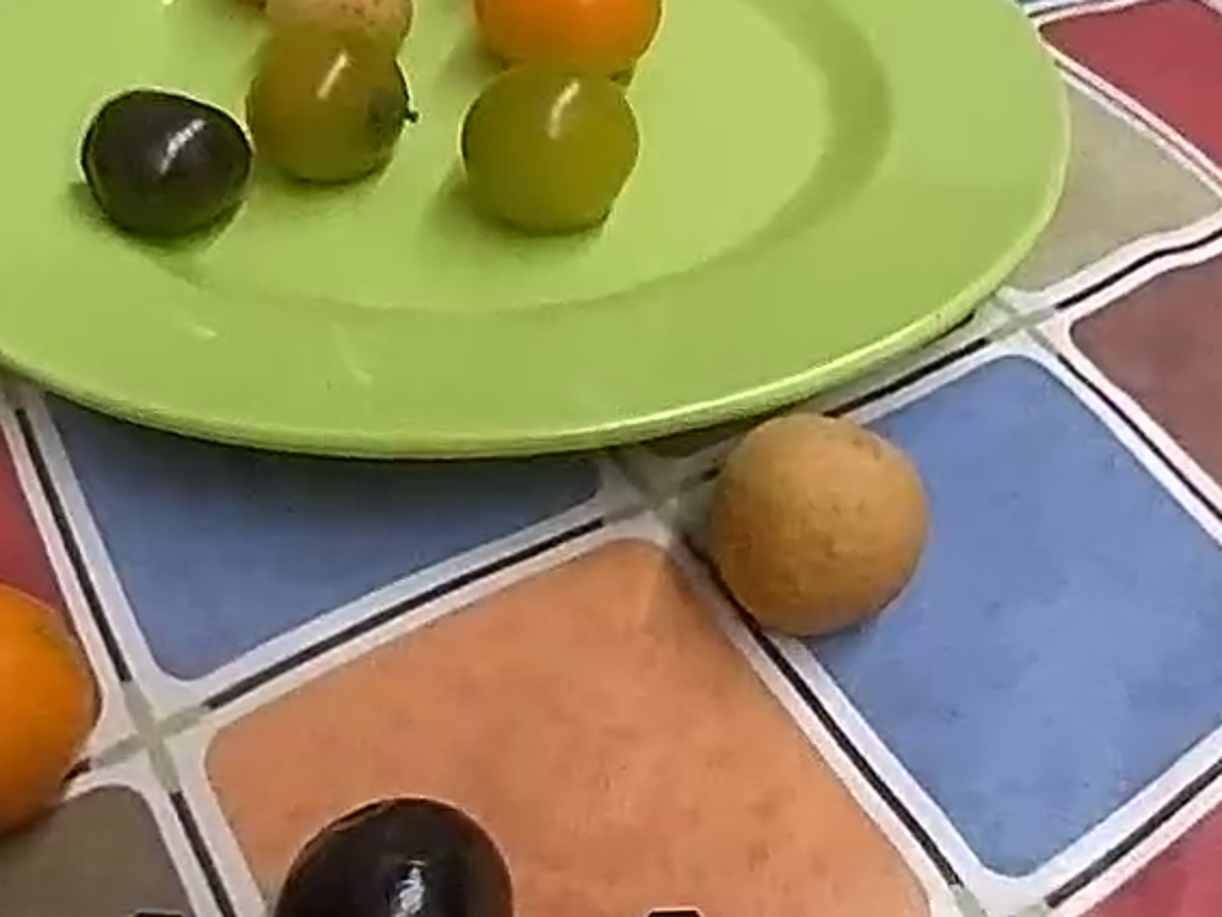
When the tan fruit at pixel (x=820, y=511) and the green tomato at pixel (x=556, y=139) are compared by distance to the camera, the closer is the tan fruit.
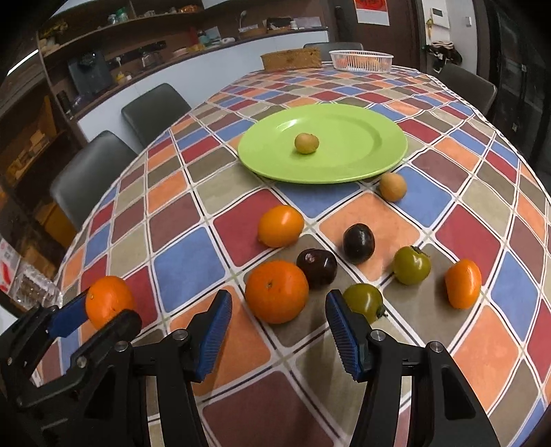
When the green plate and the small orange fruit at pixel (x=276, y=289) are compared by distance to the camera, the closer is the small orange fruit.
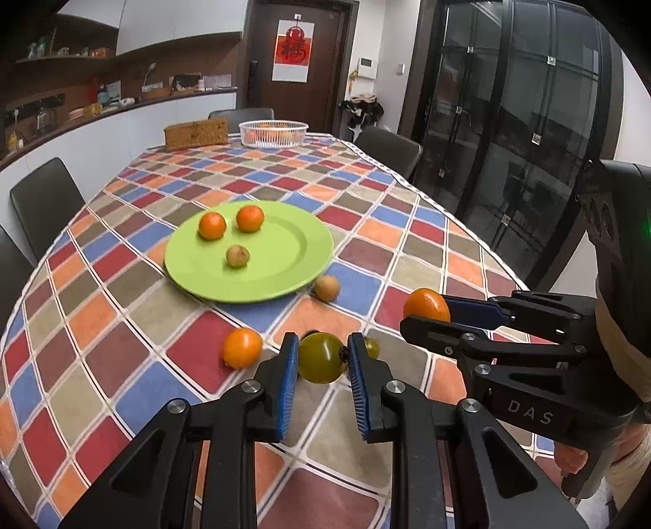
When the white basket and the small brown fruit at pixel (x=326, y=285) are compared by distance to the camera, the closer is the small brown fruit.
